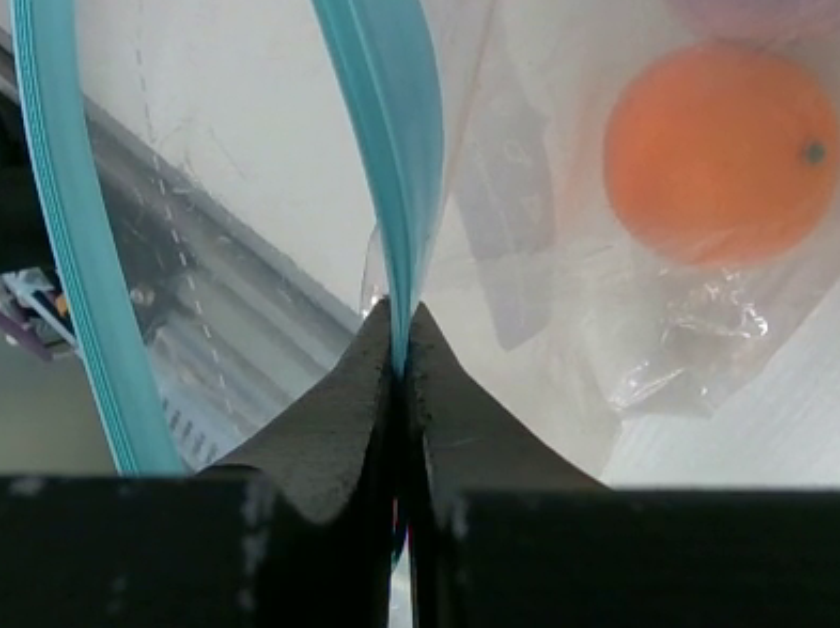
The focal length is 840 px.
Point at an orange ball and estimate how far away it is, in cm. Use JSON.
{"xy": [719, 154], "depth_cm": 32.2}
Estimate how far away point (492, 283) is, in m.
0.385
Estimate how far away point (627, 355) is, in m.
0.358
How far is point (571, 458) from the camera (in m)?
0.380
